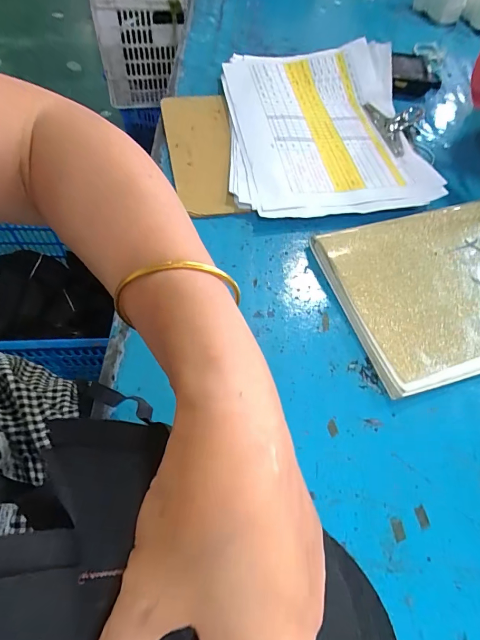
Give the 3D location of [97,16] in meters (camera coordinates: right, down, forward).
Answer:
(-0.413, -0.879, 1.042)

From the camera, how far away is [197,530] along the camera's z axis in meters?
0.110

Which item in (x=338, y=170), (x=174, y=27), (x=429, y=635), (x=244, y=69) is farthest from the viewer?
(x=174, y=27)

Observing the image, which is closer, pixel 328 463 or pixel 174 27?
pixel 328 463

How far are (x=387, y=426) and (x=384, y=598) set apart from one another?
0.113m

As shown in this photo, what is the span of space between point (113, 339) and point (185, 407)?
21.1cm

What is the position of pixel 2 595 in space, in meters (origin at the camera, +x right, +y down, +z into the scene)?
(-0.102, 0.119, 0.155)

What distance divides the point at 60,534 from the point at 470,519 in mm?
269

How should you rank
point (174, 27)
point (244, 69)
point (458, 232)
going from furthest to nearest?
point (174, 27) > point (244, 69) > point (458, 232)

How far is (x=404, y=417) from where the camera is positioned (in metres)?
0.293

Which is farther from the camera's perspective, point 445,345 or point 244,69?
point 244,69

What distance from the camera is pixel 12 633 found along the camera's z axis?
0.486 ft

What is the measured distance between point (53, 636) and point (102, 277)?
163 mm

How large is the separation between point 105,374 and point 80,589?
15.6 centimetres

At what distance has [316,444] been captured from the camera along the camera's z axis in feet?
0.910

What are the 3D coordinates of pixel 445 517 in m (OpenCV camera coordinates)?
(0.148, 0.142, 0.258)

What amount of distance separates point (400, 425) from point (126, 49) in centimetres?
130.5

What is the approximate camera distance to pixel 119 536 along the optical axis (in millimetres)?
183

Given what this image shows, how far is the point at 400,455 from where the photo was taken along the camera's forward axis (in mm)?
278

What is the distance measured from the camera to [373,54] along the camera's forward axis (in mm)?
501

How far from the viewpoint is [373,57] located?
1.645 feet

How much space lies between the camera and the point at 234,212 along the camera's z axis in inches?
15.60

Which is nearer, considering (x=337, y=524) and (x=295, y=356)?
(x=337, y=524)
